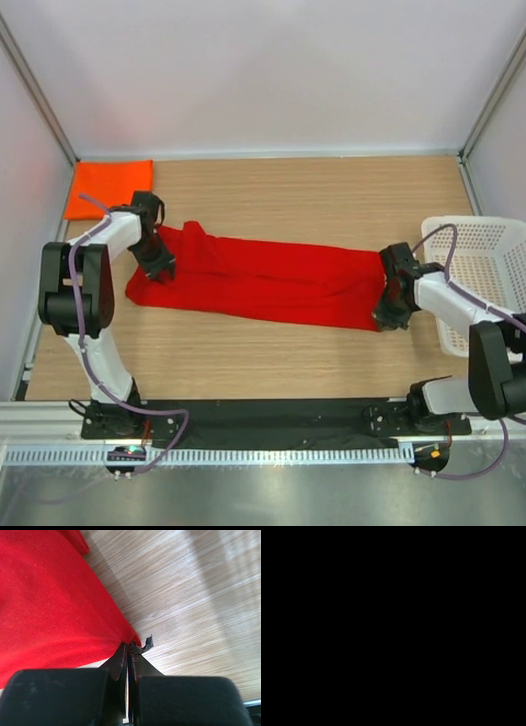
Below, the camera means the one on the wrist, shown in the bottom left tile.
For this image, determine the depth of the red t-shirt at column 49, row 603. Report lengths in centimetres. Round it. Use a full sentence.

The red t-shirt at column 49, row 603 lies at roughly 12 cm from the camera.

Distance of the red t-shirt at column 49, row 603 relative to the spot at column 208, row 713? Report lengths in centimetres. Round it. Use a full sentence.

The distance separating the spot at column 208, row 713 and the red t-shirt at column 49, row 603 is roughly 12 cm.

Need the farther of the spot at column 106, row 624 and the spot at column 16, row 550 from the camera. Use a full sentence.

As for the spot at column 106, row 624 and the spot at column 16, row 550, the farther away is the spot at column 106, row 624.

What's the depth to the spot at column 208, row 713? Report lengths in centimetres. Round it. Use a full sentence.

The spot at column 208, row 713 has a depth from the camera of 3 cm.

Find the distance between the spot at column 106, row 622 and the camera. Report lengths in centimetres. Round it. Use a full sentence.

From the lens, the spot at column 106, row 622 is about 13 cm away.

